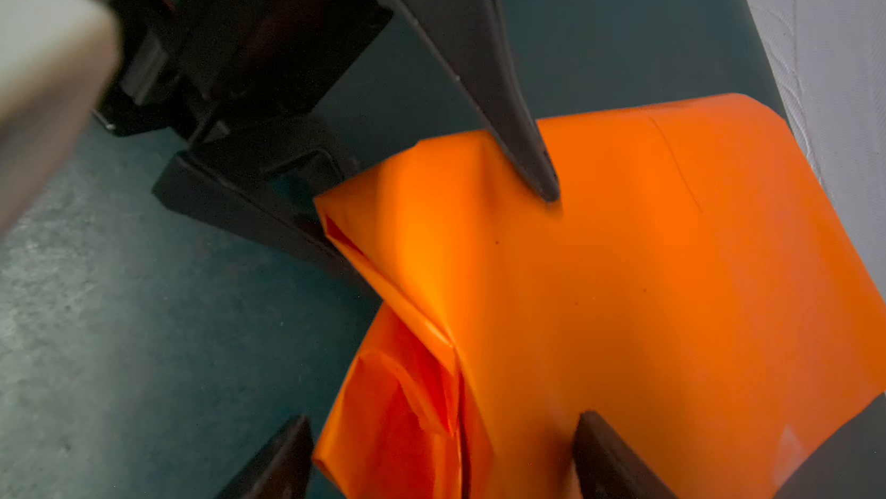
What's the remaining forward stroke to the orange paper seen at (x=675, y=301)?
Still 43 millimetres.
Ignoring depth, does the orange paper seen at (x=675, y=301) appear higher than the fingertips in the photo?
Yes.
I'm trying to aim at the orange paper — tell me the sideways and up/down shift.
It needs 87 millimetres to the right and 11 millimetres up.
